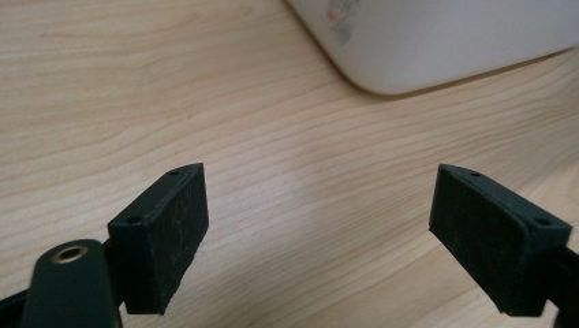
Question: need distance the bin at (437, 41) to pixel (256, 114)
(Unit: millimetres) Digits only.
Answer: 104

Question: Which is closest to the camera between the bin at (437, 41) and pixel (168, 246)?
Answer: pixel (168, 246)

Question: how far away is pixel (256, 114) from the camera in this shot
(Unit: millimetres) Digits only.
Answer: 174

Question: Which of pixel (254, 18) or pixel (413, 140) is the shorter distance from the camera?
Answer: pixel (413, 140)

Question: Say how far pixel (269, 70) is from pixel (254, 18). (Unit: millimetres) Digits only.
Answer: 58

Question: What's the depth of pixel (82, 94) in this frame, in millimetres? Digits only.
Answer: 168

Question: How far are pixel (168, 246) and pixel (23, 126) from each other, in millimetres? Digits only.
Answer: 140

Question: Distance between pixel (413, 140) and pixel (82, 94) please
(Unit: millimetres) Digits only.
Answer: 194

